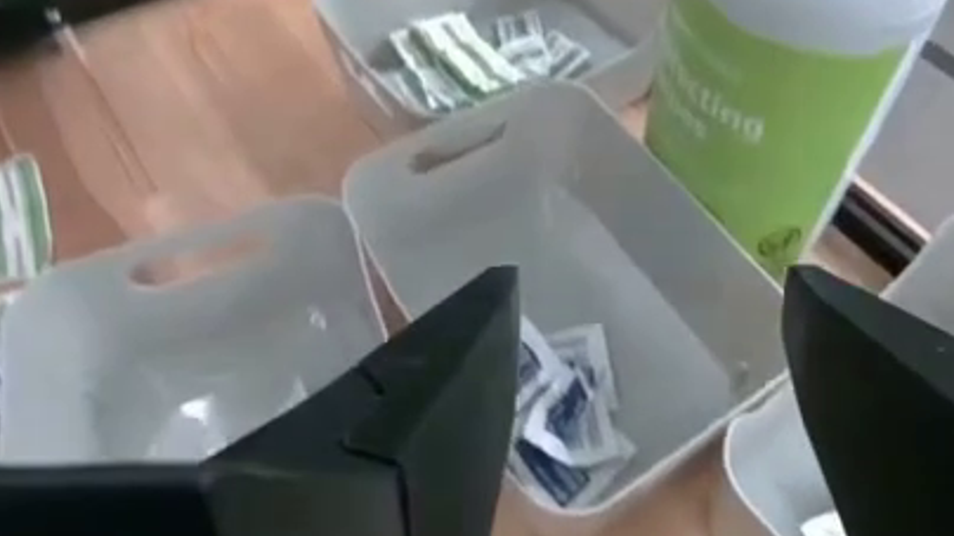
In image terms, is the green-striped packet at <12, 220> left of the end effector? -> Yes
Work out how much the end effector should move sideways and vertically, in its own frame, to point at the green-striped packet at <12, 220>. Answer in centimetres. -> The alignment correction needed for the green-striped packet at <12, 220> in the gripper frame is 32.8cm to the left and 12.0cm down.
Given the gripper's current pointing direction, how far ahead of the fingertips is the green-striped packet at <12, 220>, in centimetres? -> Along where the gripper points, the separation between its tips and the green-striped packet at <12, 220> is 28.0cm.
